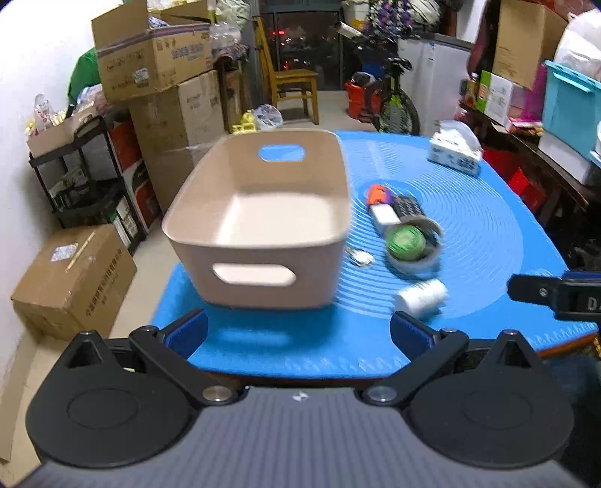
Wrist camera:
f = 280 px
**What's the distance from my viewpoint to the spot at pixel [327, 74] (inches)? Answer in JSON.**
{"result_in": 113.3}

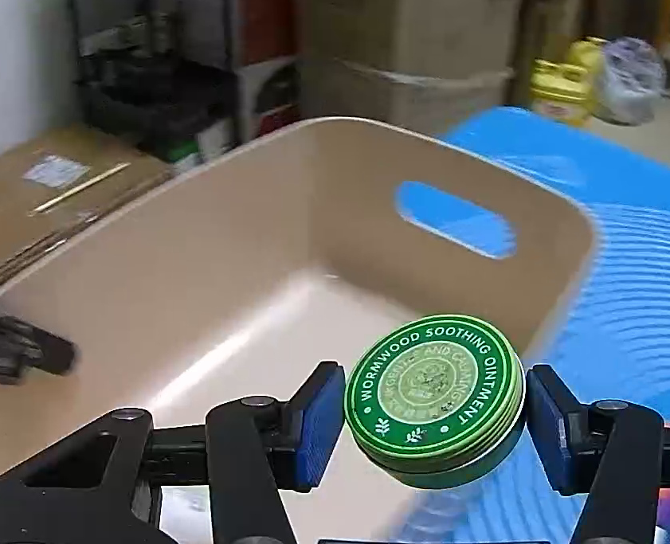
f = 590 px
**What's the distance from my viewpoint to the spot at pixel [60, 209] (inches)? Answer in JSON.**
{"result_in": 36.0}

